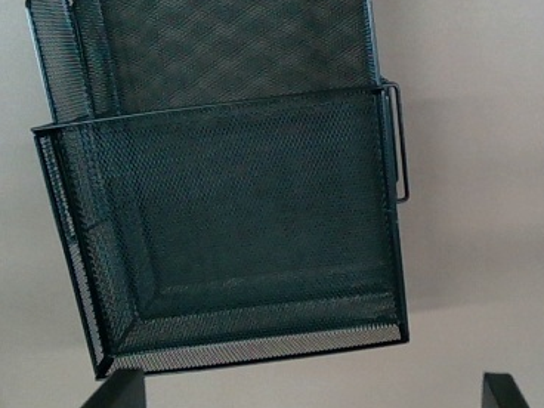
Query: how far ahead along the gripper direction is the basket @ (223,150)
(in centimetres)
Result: Around 38.9cm forward.
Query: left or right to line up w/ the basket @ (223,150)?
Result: That's left.
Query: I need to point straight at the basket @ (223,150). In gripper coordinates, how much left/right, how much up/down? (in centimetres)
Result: It's 11.2cm left and 4.2cm up.
